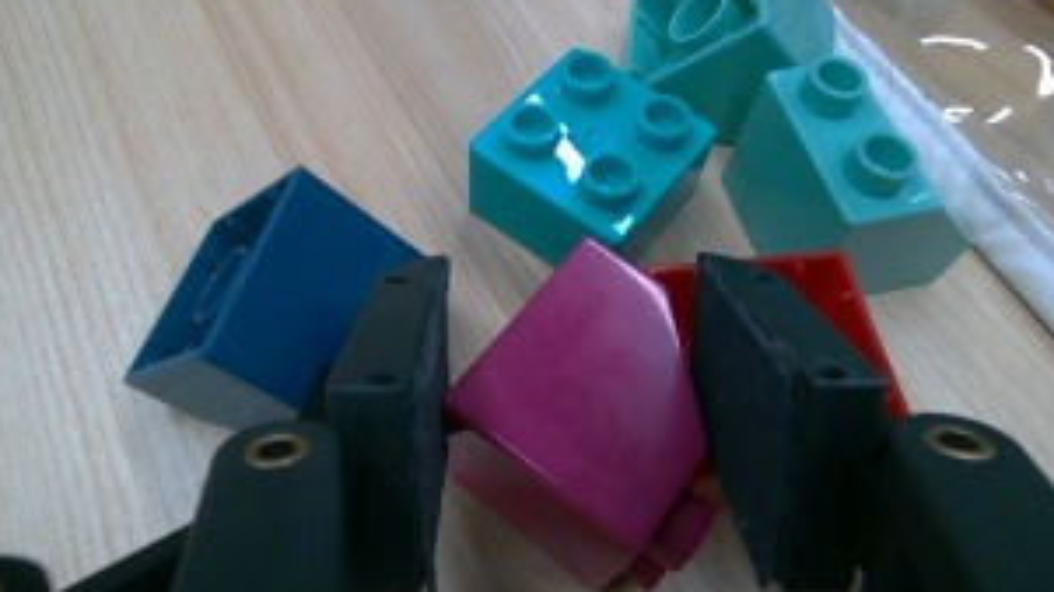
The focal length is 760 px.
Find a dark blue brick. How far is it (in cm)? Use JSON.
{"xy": [267, 292], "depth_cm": 10.2}
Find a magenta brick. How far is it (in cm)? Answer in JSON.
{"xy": [583, 404], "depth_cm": 8.7}
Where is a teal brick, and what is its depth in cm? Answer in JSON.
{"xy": [583, 159], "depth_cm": 12.9}
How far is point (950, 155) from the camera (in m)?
0.15
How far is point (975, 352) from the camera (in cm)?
13.4
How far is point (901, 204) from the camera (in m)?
0.11
